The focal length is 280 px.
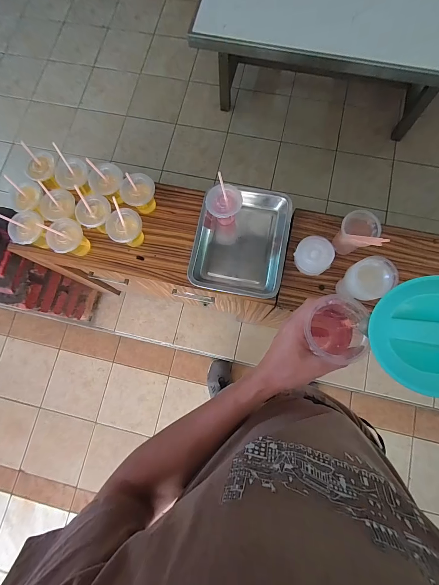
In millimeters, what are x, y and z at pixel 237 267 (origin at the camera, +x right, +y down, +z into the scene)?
(49, -69, 778)

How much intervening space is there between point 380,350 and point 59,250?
2.410 ft

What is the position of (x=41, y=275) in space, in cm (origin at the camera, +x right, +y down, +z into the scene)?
(-62.5, -6.1, 98.3)

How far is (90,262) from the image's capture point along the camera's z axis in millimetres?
820

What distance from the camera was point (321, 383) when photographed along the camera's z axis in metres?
1.360

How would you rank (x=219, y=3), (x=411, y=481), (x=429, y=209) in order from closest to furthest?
(x=219, y=3), (x=411, y=481), (x=429, y=209)

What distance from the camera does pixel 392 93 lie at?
142.6cm

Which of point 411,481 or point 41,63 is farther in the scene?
point 41,63

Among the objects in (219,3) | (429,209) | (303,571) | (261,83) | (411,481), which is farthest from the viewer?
(261,83)

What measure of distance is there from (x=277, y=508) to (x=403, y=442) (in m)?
1.415

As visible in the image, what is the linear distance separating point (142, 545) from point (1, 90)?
2234 mm

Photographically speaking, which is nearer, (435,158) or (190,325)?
(190,325)

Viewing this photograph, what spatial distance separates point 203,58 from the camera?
1585 mm

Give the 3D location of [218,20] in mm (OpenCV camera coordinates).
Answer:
(-2, -1099, 1129)

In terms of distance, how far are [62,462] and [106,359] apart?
0.510 metres

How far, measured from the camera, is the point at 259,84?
156.1 centimetres

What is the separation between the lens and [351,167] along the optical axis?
4.699 ft

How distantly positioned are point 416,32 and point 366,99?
364 millimetres

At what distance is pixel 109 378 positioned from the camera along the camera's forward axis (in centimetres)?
139.3

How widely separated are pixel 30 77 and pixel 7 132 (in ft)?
1.166

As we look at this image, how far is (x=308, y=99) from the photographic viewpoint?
4.953 feet

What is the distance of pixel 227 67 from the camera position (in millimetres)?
1322

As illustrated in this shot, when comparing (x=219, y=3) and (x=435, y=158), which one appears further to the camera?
(x=435, y=158)
